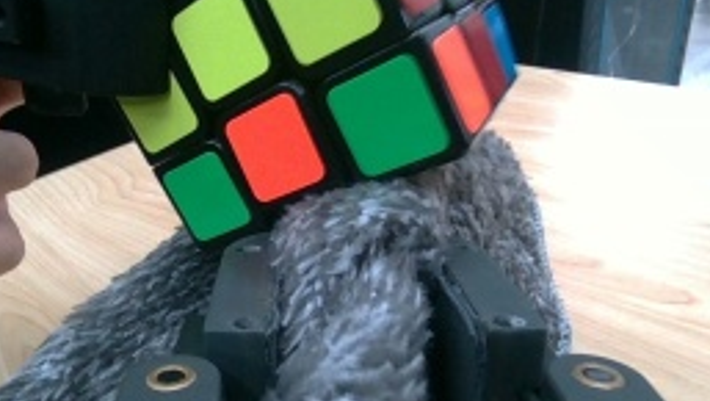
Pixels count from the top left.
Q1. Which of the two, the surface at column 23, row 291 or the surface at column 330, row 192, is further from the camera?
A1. the surface at column 23, row 291

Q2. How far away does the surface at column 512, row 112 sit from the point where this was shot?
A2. 47.3 centimetres

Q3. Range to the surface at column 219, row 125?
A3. 10.0 centimetres

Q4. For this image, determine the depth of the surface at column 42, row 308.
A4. 30.2 centimetres

